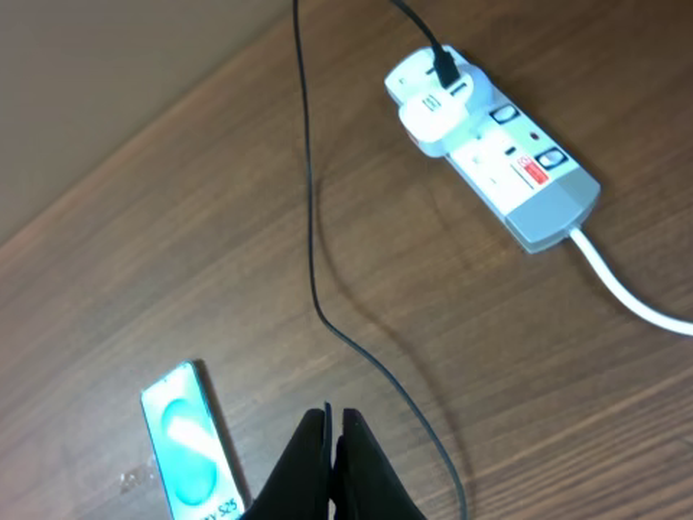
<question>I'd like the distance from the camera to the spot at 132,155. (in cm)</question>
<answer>56.6 cm</answer>
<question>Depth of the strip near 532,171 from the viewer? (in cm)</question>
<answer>34.6 cm</answer>
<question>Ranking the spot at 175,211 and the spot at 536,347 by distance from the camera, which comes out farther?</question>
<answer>the spot at 175,211</answer>
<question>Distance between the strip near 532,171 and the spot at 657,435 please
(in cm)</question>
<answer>19.0 cm</answer>
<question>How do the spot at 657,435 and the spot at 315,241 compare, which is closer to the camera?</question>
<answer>the spot at 657,435</answer>
